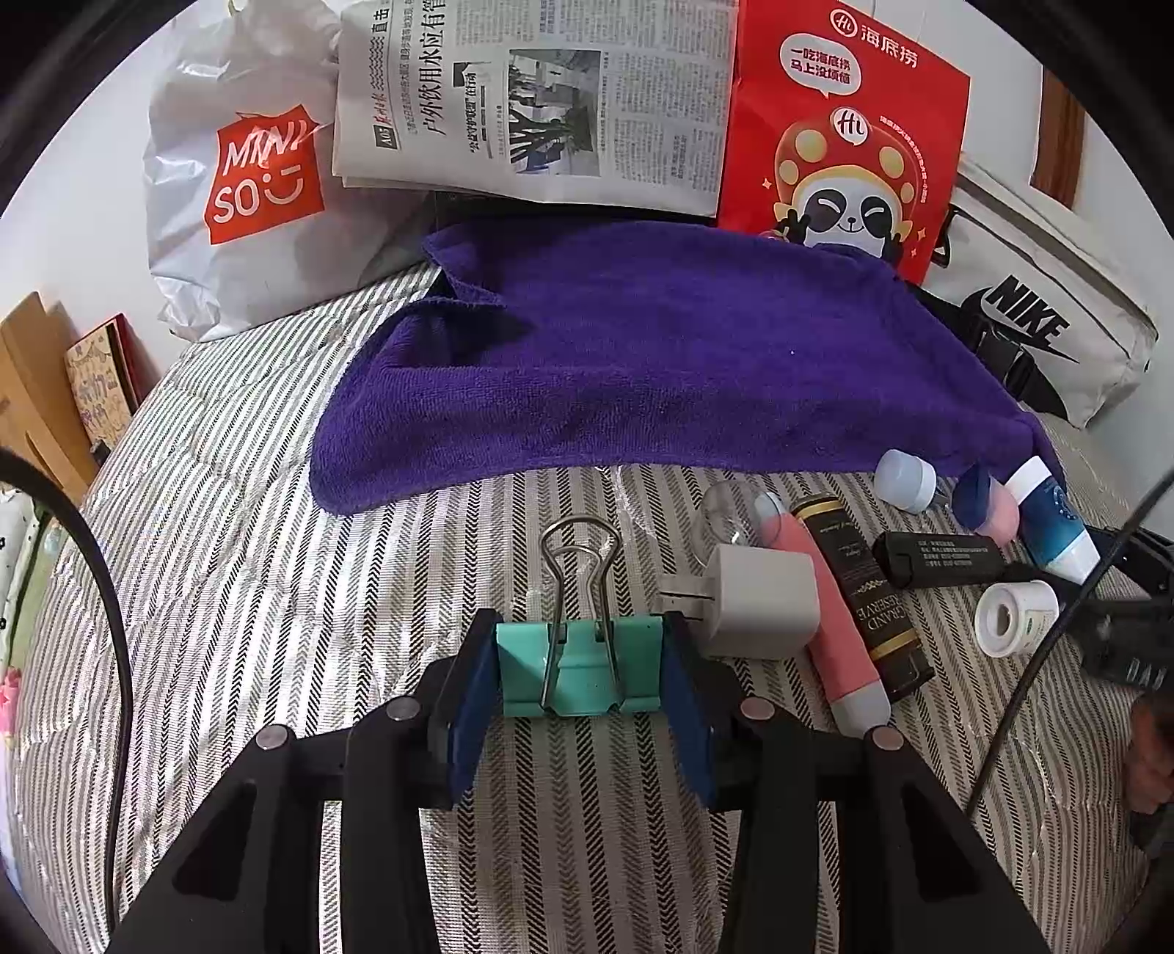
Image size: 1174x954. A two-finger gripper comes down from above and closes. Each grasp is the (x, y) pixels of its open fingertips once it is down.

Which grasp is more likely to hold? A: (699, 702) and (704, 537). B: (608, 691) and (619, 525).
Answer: A

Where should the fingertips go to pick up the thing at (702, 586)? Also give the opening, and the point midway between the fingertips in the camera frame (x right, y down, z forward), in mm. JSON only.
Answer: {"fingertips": [[745, 530], [751, 724]], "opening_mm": 64, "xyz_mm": [50, 31, 122]}

